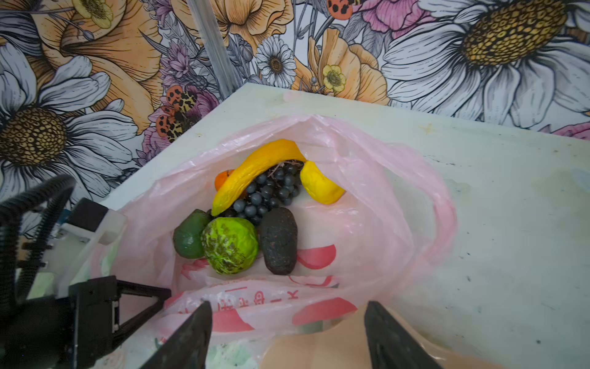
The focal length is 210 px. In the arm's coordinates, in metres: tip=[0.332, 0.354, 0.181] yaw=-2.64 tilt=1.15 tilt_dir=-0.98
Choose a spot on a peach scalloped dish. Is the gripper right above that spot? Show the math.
Peach scalloped dish: at (320, 351)
Where the gripper would land: (314, 339)
Offset right in the image ~ 0.005 m
Offset up in the image ~ -0.007 m
Image right, in the arm's axes = (cos(yaw), sin(yaw)) = (cos(-2.64), sin(-2.64)) = (-0.877, -0.481)
Image up, in the arm's axes = (-sin(yaw), cos(yaw)) = (0.481, -0.877)
Move = offset right * image right + offset up * image up = 0.005 * (-0.877, -0.481) + (-0.007) * (0.481, -0.877) = (-0.008, 0.004) m
Target = tip + move = (0.332, 0.354) + (-0.008, 0.004) = (0.324, 0.358) m
Length of the move = sqrt((-0.008)**2 + 0.004**2) = 0.009 m
Lined up (within 0.02 m)? 0.009 < 0.02, so yes
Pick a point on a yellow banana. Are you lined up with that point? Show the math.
Yellow banana: at (255, 167)
Where the gripper would land: (314, 339)
Offset right in the image ~ -0.072 m
Offset up in the image ~ 0.196 m
Image right, in the arm's axes = (cos(yaw), sin(yaw)) = (cos(-2.64), sin(-2.64)) = (-0.877, -0.481)
Image up, in the arm's axes = (-sin(yaw), cos(yaw)) = (0.481, -0.877)
Move = offset right * image right + offset up * image up = -0.072 * (-0.877, -0.481) + 0.196 * (0.481, -0.877) = (0.157, -0.137) m
Target = tip + move = (0.332, 0.354) + (0.157, -0.137) = (0.489, 0.217) m
Length of the move = sqrt(0.157**2 + (-0.137)**2) = 0.208 m
Lined up (within 0.02 m)? 0.208 >= 0.02, so no
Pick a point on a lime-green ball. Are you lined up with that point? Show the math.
Lime-green ball: at (230, 245)
Where the gripper would land: (314, 339)
Offset right in the image ~ -0.096 m
Offset up in the image ~ 0.090 m
Image right, in the arm's axes = (cos(yaw), sin(yaw)) = (cos(-2.64), sin(-2.64)) = (-0.877, -0.481)
Image up, in the arm's axes = (-sin(yaw), cos(yaw)) = (0.481, -0.877)
Move = offset right * image right + offset up * image up = -0.096 * (-0.877, -0.481) + 0.090 * (0.481, -0.877) = (0.127, -0.033) m
Target = tip + move = (0.332, 0.354) + (0.127, -0.033) = (0.459, 0.321) m
Length of the move = sqrt(0.127**2 + (-0.033)**2) = 0.131 m
Lined up (within 0.02 m)? 0.131 >= 0.02, so no
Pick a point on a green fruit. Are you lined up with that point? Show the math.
Green fruit: at (188, 234)
Where the gripper would land: (314, 339)
Offset right in the image ~ -0.167 m
Offset up in the image ~ 0.116 m
Image right, in the arm's axes = (cos(yaw), sin(yaw)) = (cos(-2.64), sin(-2.64)) = (-0.877, -0.481)
Image up, in the arm's axes = (-sin(yaw), cos(yaw)) = (0.481, -0.877)
Move = offset right * image right + offset up * image up = -0.167 * (-0.877, -0.481) + 0.116 * (0.481, -0.877) = (0.202, -0.021) m
Target = tip + move = (0.332, 0.354) + (0.202, -0.021) = (0.534, 0.333) m
Length of the move = sqrt(0.202**2 + (-0.021)**2) = 0.203 m
Lined up (within 0.02 m)? 0.203 >= 0.02, so no
